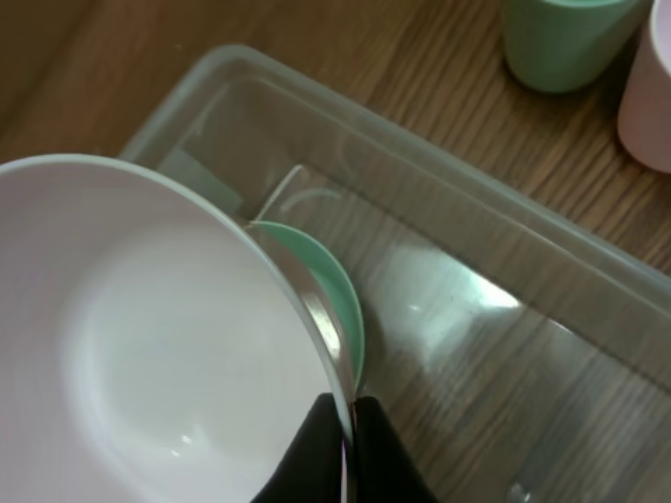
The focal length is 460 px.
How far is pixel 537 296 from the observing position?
0.751 ft

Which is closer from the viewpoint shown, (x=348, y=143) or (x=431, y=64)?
(x=348, y=143)

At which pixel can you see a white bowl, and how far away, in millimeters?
(112, 336), 143 millimeters

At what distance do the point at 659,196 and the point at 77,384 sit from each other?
0.893ft

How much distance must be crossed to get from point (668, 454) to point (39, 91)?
491 mm

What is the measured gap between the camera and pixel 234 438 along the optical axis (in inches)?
5.43

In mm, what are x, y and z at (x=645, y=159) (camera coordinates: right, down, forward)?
(156, -46, 222)

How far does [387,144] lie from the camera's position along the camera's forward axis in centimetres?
17.9

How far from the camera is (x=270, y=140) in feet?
0.867

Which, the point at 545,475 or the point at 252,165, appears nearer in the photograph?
the point at 545,475

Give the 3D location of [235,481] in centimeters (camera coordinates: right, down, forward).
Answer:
(-3.0, 6.9, 13.7)

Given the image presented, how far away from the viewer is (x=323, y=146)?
23.2 centimetres

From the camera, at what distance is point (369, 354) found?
0.830ft

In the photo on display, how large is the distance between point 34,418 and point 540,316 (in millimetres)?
219

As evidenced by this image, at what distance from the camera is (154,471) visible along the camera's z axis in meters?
0.143

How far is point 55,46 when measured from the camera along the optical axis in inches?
14.77

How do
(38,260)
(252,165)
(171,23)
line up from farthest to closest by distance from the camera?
(171,23) > (252,165) > (38,260)

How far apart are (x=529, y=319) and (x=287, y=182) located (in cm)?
16.5
